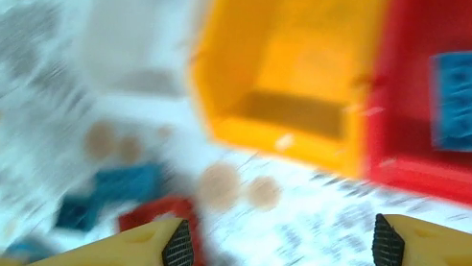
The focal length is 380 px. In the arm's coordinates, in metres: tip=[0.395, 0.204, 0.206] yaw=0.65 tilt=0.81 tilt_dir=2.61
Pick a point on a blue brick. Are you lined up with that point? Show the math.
Blue brick: at (465, 127)
Going straight down, the gripper lands at: (381, 214)
Offset right in the picture ≈ 0.059 m
Offset up in the picture ≈ 0.052 m
Picture right, in the arm's axes = (cos(yaw), sin(yaw)) = (cos(0.65), sin(0.65)) = (0.796, 0.605)
Picture up, in the arm's axes = (-sin(yaw), cos(yaw)) = (-0.605, 0.796)
Move = offset right × picture right + offset up × picture up = 0.059 × (0.796, 0.605) + 0.052 × (-0.605, 0.796) = (0.016, 0.077) m
Goal = tip + move = (0.395, 0.204) + (0.016, 0.077) = (0.411, 0.281) m
Length of the move = √(0.016² + 0.077²) = 0.079 m
Lined up (within 0.02 m)? 0.079 ≥ 0.02, so no
